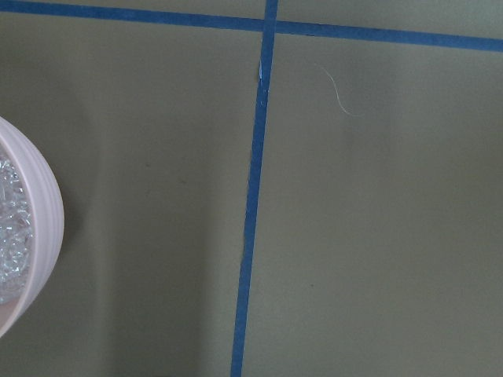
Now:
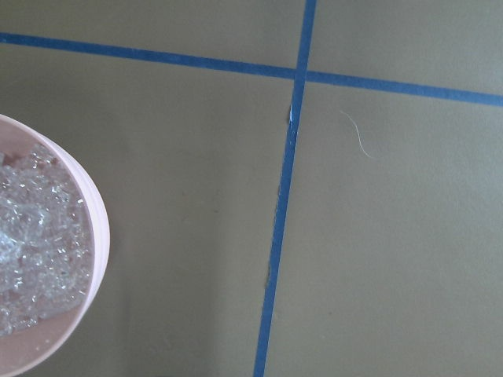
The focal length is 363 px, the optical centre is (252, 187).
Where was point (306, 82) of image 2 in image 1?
[276, 34]
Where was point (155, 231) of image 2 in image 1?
[119, 206]
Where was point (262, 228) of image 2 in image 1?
[234, 199]
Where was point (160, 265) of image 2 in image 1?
[127, 242]
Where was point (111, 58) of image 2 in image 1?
[59, 17]
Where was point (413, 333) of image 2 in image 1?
[402, 305]
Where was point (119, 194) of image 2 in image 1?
[78, 168]
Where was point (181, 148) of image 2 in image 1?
[142, 114]
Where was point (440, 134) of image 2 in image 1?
[427, 86]
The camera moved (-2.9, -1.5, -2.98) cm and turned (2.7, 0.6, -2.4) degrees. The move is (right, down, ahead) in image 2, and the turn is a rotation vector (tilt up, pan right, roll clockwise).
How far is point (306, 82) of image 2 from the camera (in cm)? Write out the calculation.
Match in image 1: (276, 34)
Lens distortion: small
Without the rotation = (276, 34) rotated by (-2.7, -0.6, 2.4) degrees = (278, 55)
Disparity in x = 278 - 306 = -28 px
Pixels from centre = 278 - 252 = 26 px
Depth = (focal length * move right - pixels from centre * move ahead) / disparity = (363 * (-2.9) - 26 * (-2.98)) / (-28) = (-1052.7 - (-77.48)) / (-28) = -975.22 / (-28) = 34.8 cm
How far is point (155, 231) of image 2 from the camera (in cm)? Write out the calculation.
Match in image 1: (119, 206)
Lens distortion: small
Without the rotation = (119, 206) rotated by (-2.7, -0.6, 2.4) degrees = (113, 218)
Disparity in x = 113 - 155 = -42 px
Pixels from centre = 113 - 252 = -139 px
Depth = (focal length * move right - pixels from centre * move ahead) / disparity = (363 * (-2.9) - (-139) * (-2.98)) / (-42) = (-1052.7 - 414.22) / (-42) = -1466.92 / (-42) = 34.9 cm
